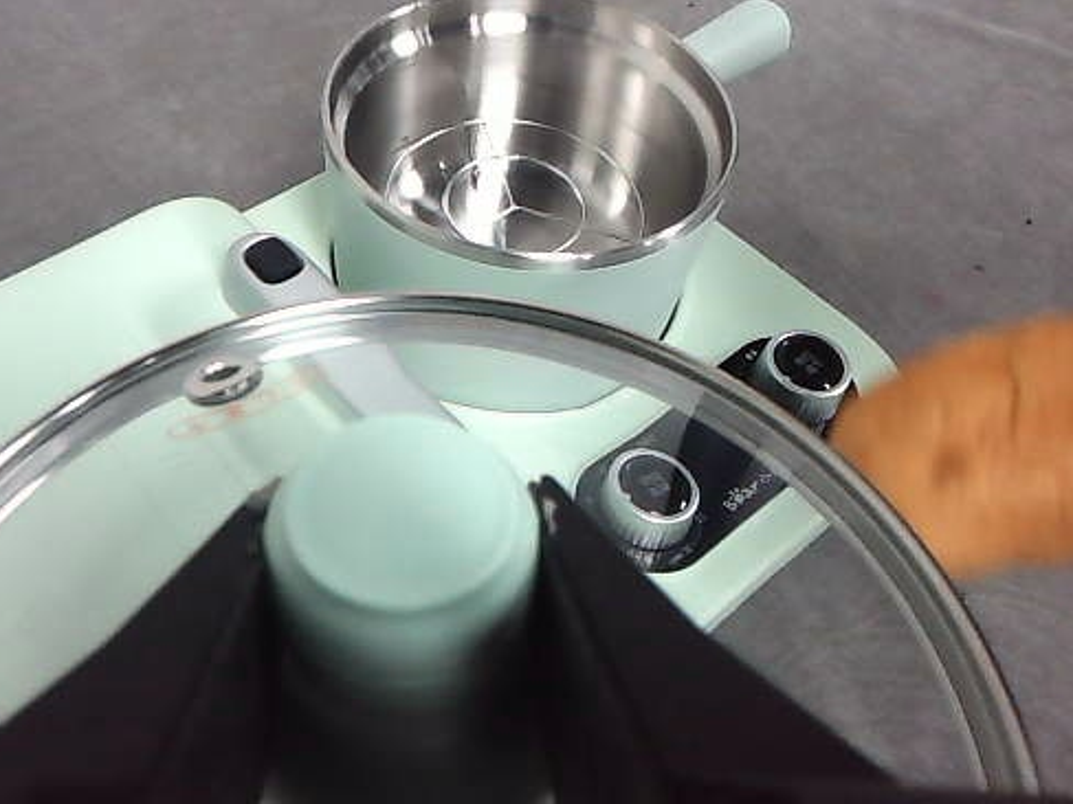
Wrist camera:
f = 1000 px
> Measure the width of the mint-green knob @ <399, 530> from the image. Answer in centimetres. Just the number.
2.7
